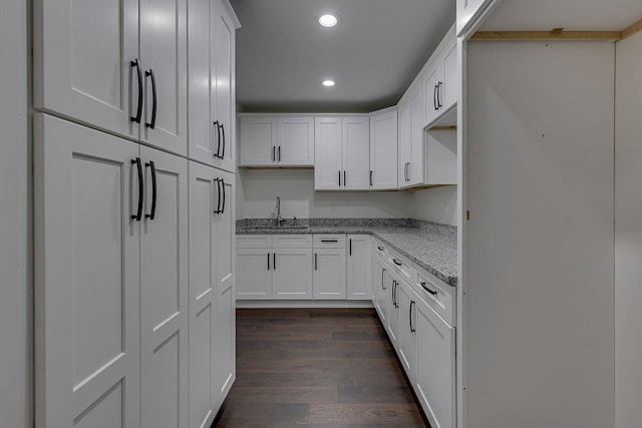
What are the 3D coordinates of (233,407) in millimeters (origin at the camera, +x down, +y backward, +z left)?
(1175, -1939, 533)

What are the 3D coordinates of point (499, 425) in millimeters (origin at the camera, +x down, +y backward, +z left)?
(880, -1328, -740)

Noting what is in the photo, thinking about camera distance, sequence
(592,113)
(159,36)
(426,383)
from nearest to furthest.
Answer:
1. (159,36)
2. (592,113)
3. (426,383)

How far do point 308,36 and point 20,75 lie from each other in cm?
223

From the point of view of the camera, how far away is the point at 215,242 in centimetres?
166

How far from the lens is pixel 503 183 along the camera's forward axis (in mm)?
1342

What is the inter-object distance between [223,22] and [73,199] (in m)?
1.43

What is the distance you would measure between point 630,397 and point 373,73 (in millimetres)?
2934

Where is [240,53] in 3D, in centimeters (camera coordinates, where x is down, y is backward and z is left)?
(-139, -276, 70)

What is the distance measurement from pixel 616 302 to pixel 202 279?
5.82 ft

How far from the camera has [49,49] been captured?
646 mm

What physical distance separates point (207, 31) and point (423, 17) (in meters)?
1.53

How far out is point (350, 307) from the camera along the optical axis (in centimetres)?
382

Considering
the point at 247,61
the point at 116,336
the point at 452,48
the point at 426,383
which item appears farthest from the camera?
the point at 247,61

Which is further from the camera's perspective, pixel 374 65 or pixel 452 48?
pixel 374 65

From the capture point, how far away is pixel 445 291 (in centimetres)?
144

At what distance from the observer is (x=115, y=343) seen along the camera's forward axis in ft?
2.92

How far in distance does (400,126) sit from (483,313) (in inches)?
104

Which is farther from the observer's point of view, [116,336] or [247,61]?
[247,61]

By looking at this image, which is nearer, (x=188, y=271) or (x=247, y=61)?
(x=188, y=271)

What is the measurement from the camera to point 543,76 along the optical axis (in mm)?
1342

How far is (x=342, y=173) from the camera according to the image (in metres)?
4.06

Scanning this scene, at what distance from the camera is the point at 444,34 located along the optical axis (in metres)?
2.45
